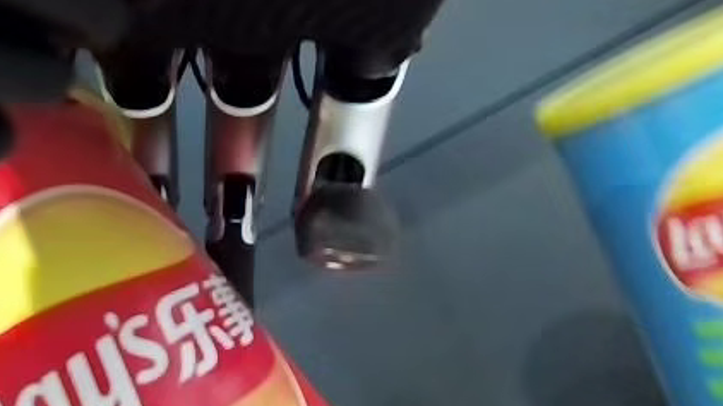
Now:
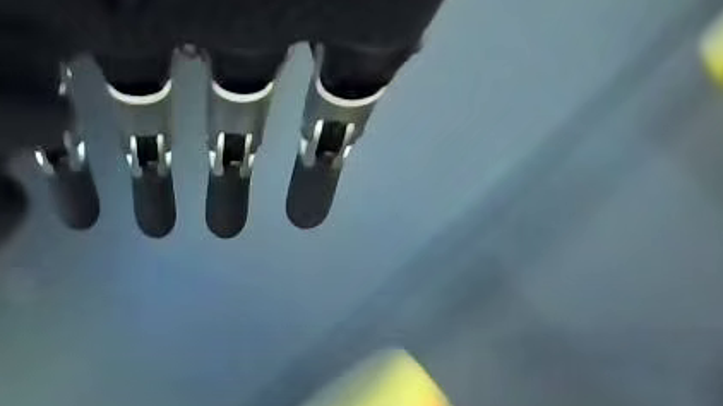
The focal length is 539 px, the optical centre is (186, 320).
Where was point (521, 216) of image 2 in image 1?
[457, 171]
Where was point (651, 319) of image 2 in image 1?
[527, 282]
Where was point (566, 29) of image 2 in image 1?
out of view
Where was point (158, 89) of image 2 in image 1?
on the gripper
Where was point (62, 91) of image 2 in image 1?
on the gripper
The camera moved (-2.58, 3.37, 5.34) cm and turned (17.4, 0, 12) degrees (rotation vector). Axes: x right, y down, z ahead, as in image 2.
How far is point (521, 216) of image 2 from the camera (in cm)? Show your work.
Same point in image 1: (457, 171)
Lens distortion: small
Without the rotation = (457, 171) rotated by (-17.4, 0, -12) degrees = (425, 287)
Shift in x = 425 - 521 = -96 px
Pixels from centre = 425 - 186 = 239 px
Depth = (focal length · move right - pixels from centre · move ahead) / shift = (539 · (-2.58) - 239 · 5.34) / (-96) = (-1390.62 - 1276.26) / (-96) = -2666.88 / (-96) = 27.8 cm
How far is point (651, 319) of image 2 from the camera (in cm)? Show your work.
Same point in image 1: (527, 282)
Lens distortion: small
Without the rotation = (527, 282) rotated by (-17.4, 0, -12) degrees = (530, 375)
Shift in x = 530 - 651 = -121 px
Pixels from centre = 530 - 186 = 344 px
Depth = (focal length · move right - pixels from centre · move ahead) / shift = (539 · (-2.58) - 344 · 5.34) / (-121) = (-1390.62 - 1836.96) / (-121) = -3227.58 / (-121) = 26.7 cm
